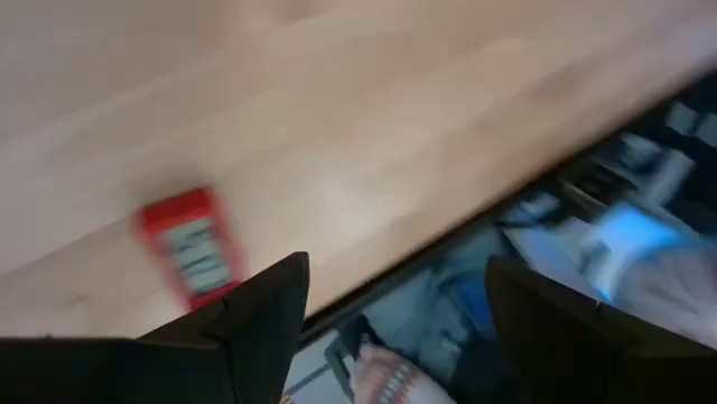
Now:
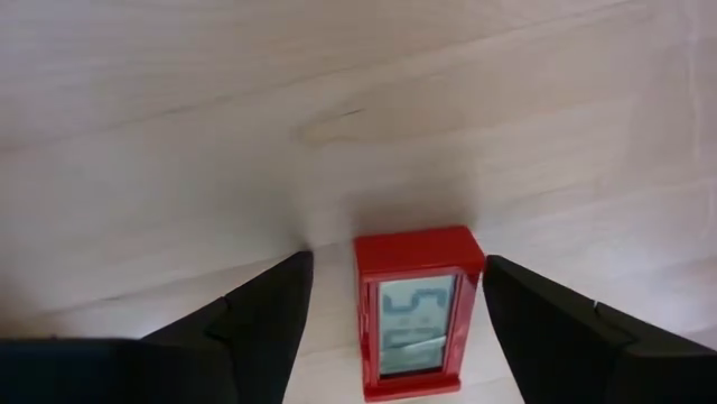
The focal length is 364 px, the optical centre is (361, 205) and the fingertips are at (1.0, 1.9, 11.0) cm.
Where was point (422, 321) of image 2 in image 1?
[204, 251]
